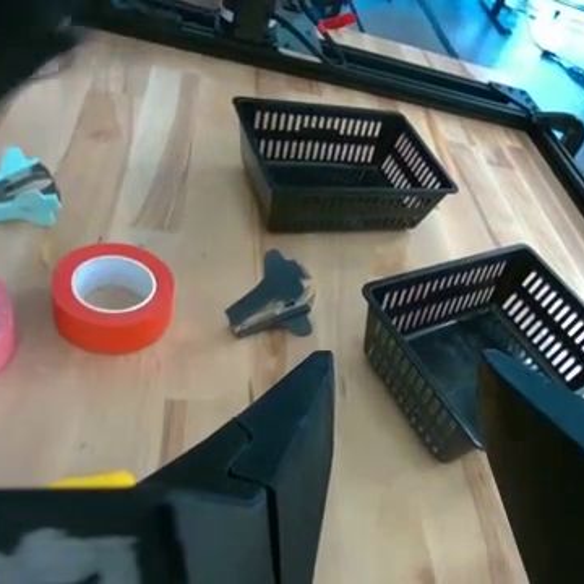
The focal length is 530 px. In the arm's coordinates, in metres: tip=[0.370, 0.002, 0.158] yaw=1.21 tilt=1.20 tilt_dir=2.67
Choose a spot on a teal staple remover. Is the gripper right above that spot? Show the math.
Teal staple remover: at (5, 185)
Going straight down, the gripper lands: below the picture
Gap right in the picture ≈ -0.198 m
Gap up in the picture ≈ 0.204 m
Picture right, in the arm's axes = (cos(yaw), sin(yaw)) = (cos(1.21), sin(1.21)) = (0.353, 0.936)
Picture up, in the arm's axes = (-sin(yaw), cos(yaw)) = (-0.936, 0.353)
Move = gap right × picture right + gap up × picture up = -0.198 × (0.353, 0.936) + 0.204 × (-0.936, 0.353) = (-0.261, -0.113) m
Target = tip + move = (0.370, 0.002) + (-0.261, -0.113) = (0.109, -0.111) m
Length of the move = √((-0.261)² + (-0.113)²) = 0.284 m
Lined up (within 0.02 m)? 0.284 ≥ 0.02, so no
